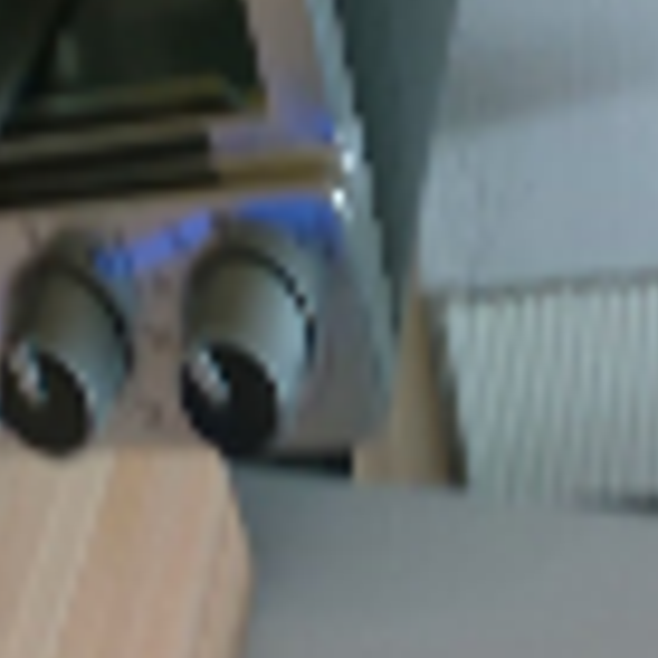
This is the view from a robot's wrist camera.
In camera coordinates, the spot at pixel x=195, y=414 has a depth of 13 in.
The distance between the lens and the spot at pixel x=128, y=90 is 13 in.
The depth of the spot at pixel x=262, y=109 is 13 in.
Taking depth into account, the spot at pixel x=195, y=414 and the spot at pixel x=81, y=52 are 4 in apart.
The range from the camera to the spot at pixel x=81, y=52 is 14 in.
